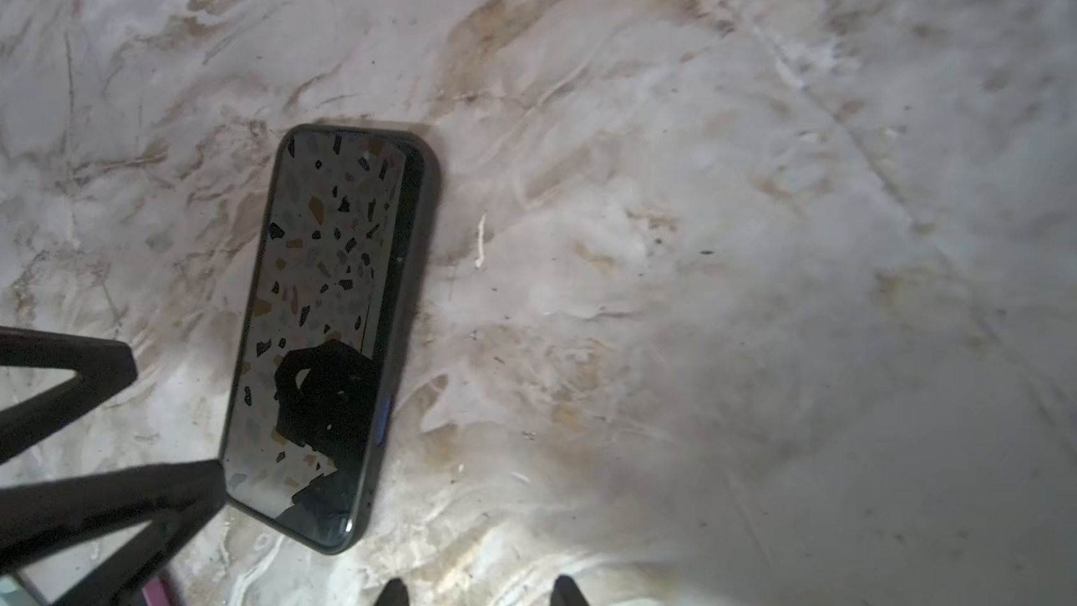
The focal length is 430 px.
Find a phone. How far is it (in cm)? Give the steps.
Location: (351, 204)
Endpoints: (285, 533), (366, 129)
Apparent span = √((366 − 285)² + (533 − 129)²) = 412 px
Real span ≈ 15.0 cm
Distance = focal length × real span ÷ apparent span = 430 × 15.0 ÷ 412 = 15.7 cm
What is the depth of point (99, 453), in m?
0.223
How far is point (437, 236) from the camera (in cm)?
16.2
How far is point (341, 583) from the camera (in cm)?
17.0
